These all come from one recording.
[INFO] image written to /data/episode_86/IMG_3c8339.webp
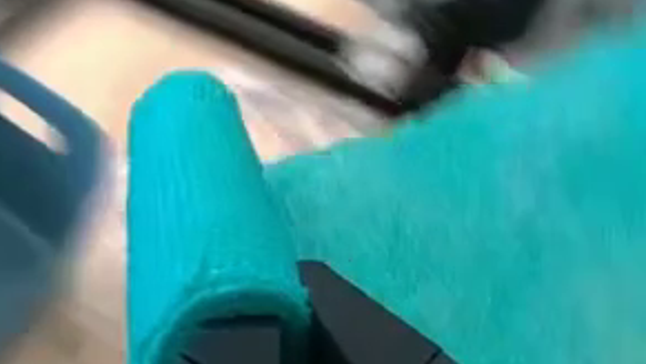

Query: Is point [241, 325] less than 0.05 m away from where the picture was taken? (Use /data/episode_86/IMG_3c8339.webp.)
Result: no
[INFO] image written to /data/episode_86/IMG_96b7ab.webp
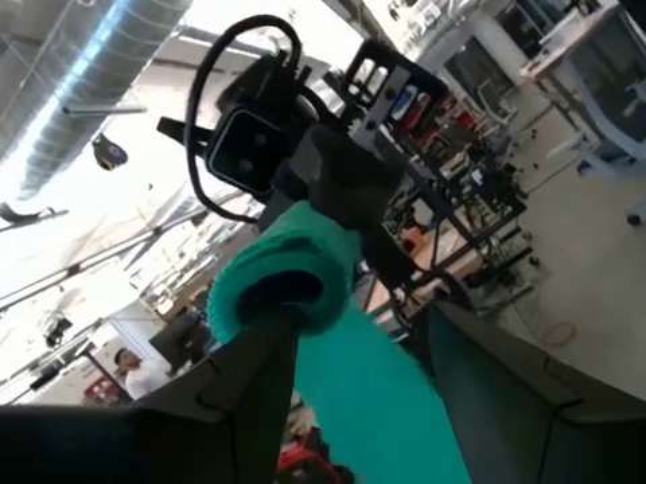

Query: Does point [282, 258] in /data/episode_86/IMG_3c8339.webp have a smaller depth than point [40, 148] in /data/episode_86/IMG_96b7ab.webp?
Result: yes
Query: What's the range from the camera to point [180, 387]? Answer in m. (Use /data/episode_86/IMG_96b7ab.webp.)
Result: 0.063 m
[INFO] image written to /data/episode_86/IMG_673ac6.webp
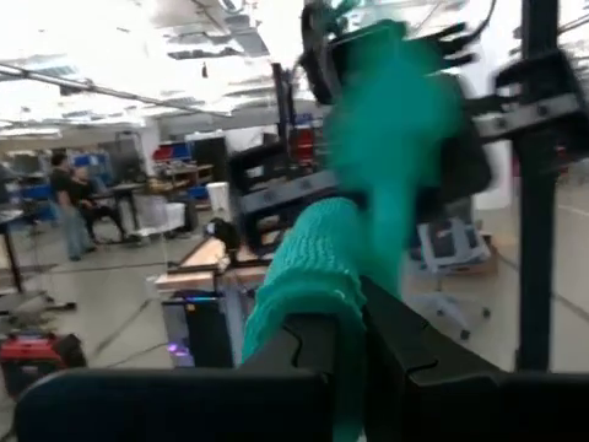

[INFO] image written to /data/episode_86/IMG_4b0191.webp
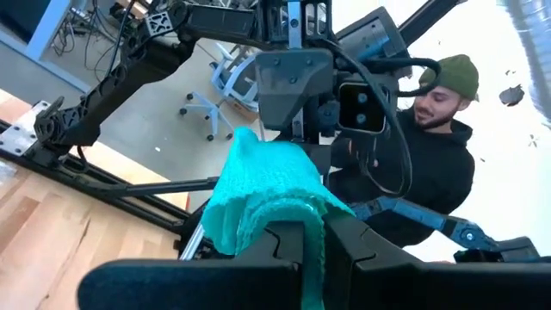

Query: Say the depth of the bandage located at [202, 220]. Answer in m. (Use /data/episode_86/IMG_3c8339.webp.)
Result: 0.097 m
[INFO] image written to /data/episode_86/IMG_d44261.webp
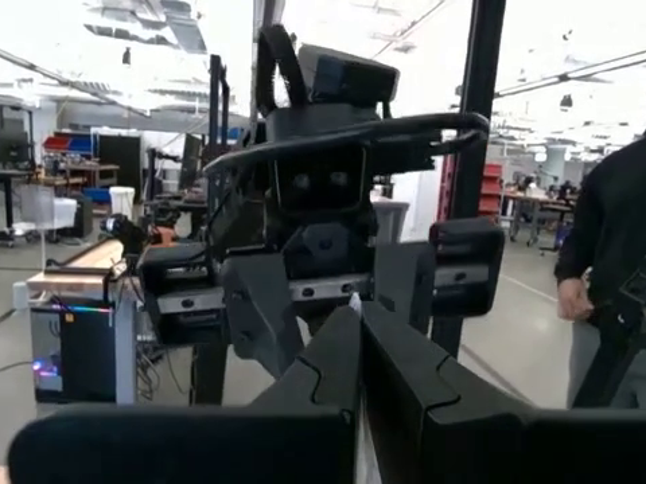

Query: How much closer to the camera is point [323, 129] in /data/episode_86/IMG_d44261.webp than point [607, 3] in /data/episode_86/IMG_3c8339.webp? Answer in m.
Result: 2.662 m
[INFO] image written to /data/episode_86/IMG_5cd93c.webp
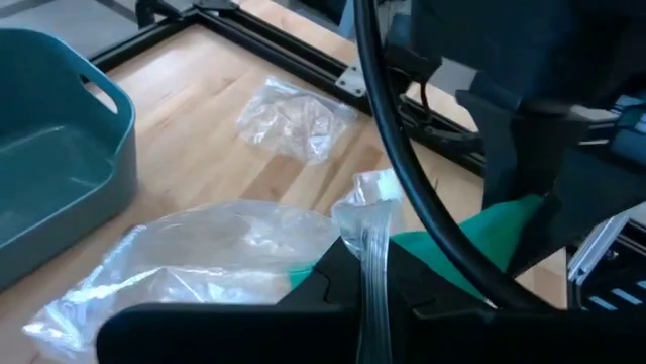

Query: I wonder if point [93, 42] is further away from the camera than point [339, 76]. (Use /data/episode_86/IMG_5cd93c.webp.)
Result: yes
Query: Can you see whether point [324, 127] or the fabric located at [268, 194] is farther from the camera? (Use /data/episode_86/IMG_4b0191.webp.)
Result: point [324, 127]
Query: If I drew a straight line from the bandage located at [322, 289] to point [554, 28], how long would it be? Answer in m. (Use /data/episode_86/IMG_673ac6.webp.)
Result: 0.562 m
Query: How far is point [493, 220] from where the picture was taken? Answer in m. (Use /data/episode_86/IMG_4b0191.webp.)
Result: 3.218 m
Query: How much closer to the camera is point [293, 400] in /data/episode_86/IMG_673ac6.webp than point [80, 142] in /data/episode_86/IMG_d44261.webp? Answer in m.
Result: 4.742 m
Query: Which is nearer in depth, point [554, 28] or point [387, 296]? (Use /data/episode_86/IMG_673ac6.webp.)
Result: point [387, 296]
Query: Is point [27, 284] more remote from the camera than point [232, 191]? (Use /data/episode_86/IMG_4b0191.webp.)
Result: yes
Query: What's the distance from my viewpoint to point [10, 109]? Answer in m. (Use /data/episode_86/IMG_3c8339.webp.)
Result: 0.441 m
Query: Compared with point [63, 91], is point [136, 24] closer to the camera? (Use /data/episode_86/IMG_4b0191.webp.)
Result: yes
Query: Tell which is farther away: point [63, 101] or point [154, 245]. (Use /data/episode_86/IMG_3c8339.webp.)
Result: point [63, 101]
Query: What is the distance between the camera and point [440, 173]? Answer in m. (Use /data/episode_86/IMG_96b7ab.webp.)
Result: 3.001 m
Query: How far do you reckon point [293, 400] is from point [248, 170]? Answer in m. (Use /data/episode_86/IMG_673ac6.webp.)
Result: 0.189 m
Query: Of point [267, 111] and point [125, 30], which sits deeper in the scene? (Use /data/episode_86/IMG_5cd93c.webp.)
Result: point [125, 30]
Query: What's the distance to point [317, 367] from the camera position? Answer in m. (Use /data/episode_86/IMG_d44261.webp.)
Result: 0.069 m
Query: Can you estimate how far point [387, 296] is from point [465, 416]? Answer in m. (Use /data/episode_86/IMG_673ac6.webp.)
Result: 0.046 m
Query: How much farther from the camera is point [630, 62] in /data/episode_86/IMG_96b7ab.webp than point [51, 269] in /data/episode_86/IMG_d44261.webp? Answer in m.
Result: 0.406 m
